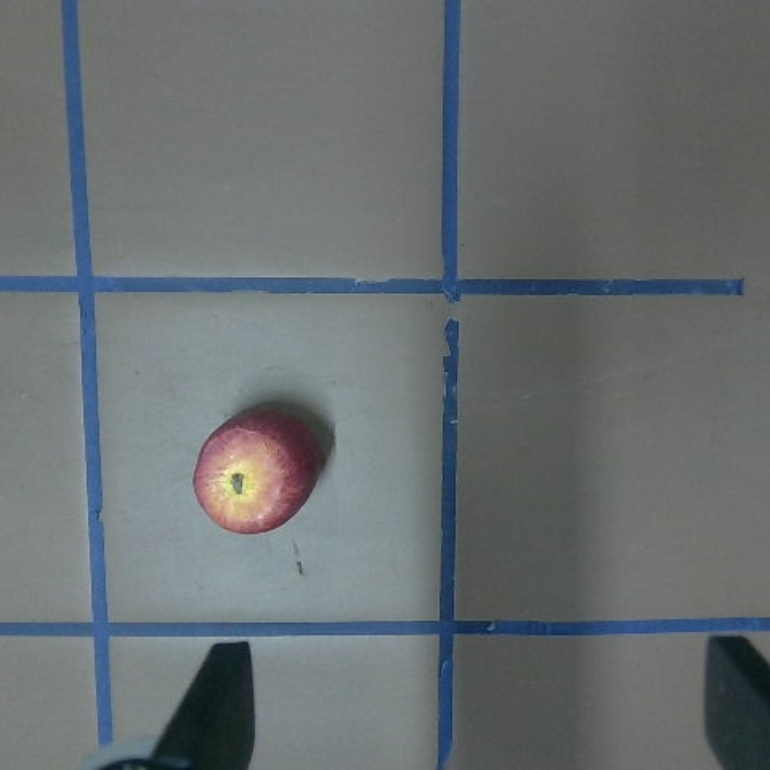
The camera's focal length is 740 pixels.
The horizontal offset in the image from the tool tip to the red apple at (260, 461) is 10.7 cm to the left.
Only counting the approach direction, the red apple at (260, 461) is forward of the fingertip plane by 28.1 cm.
